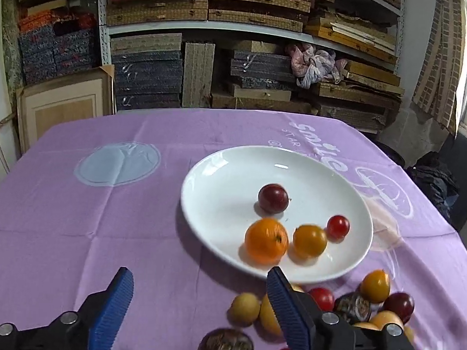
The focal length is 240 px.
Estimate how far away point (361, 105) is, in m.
1.186
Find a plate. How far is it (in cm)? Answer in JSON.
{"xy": [219, 206], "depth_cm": 31.0}
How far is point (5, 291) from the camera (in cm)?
20.1
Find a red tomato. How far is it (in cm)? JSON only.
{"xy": [323, 296], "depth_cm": 19.1}
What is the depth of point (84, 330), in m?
0.068
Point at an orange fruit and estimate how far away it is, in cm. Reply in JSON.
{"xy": [267, 236], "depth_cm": 22.5}
